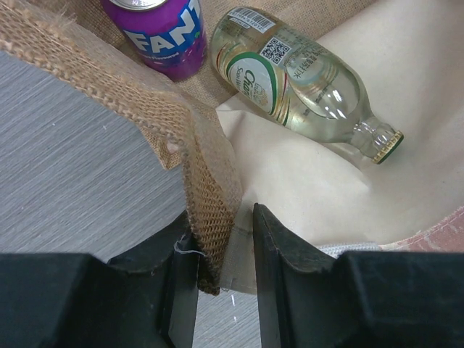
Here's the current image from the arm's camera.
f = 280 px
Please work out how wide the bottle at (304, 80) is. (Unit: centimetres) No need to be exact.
Roughly 6 centimetres
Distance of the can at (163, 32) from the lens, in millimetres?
Roughly 188 millimetres
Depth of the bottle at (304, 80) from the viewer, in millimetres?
Roughly 196 millimetres
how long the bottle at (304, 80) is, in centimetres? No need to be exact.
Roughly 16 centimetres
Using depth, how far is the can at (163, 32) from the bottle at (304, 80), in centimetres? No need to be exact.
Roughly 10 centimetres
